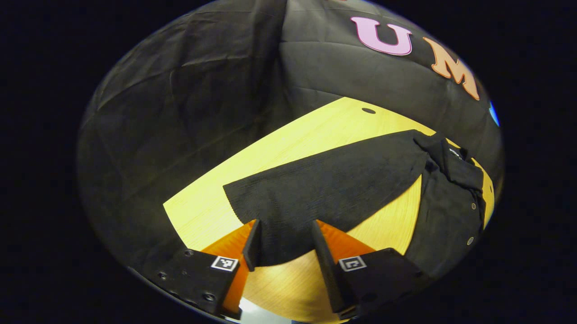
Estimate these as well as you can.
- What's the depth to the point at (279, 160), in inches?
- 9 in
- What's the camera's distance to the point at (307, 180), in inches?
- 7 in
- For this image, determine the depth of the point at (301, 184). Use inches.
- 7 in
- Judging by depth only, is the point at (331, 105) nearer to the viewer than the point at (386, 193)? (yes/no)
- No
